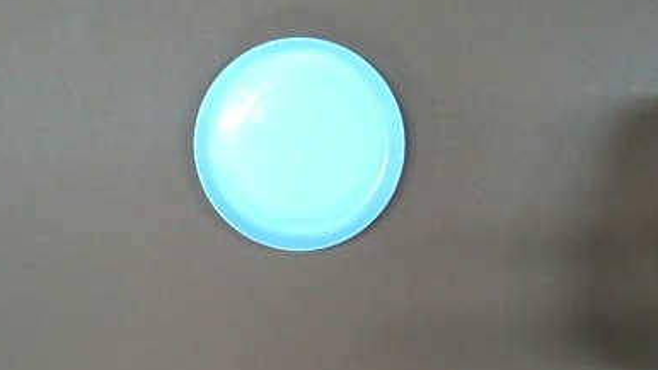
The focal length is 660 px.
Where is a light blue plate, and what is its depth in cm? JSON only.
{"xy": [299, 127], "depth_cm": 59.0}
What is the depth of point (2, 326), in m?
0.63
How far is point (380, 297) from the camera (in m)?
0.62
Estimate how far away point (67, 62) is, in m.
0.59
